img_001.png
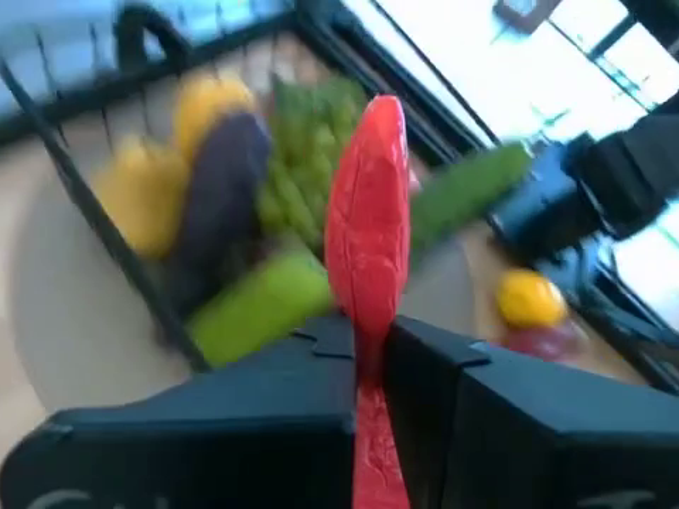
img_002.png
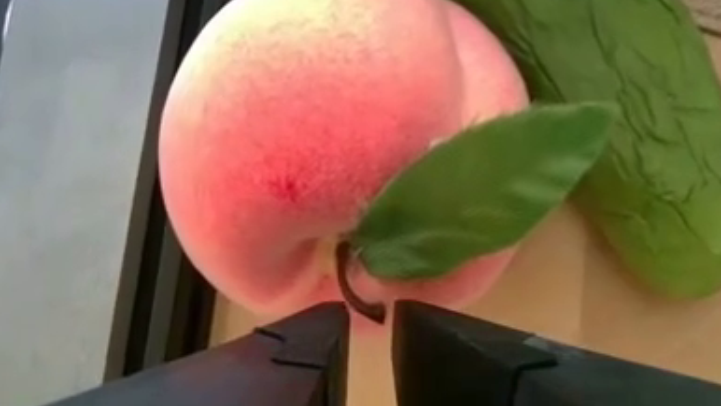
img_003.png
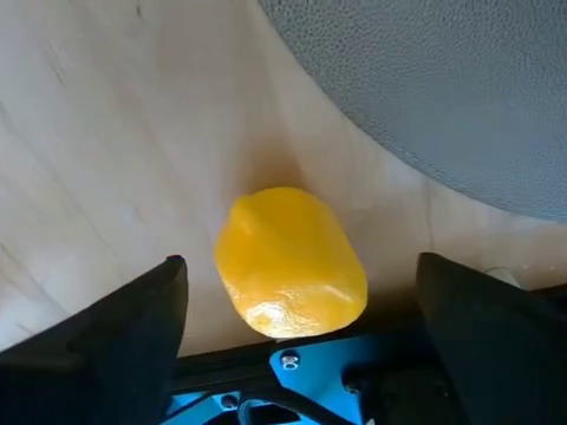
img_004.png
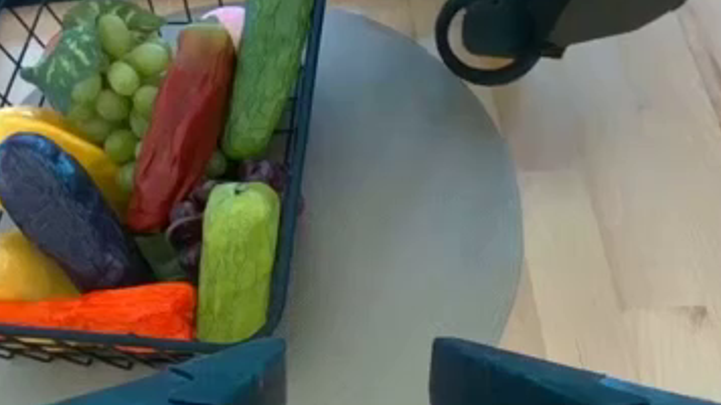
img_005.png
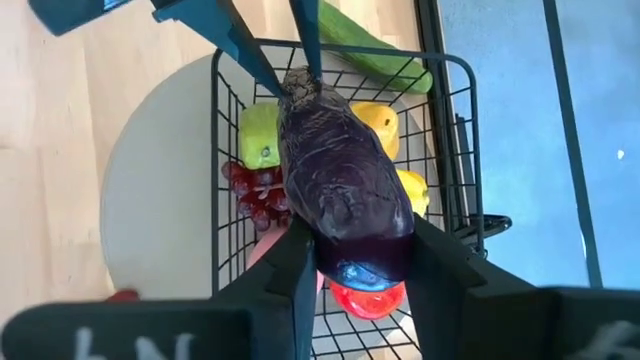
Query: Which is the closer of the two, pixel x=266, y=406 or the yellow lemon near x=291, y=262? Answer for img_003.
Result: yellow lemon near x=291, y=262
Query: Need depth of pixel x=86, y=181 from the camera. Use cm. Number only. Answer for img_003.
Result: 14.8
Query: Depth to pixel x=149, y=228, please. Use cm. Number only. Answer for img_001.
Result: 29.7
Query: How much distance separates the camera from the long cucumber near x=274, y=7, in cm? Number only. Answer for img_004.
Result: 37.8
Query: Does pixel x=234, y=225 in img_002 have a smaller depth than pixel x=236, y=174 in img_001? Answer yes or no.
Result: yes
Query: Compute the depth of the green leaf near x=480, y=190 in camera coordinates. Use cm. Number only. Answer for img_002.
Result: 10.1
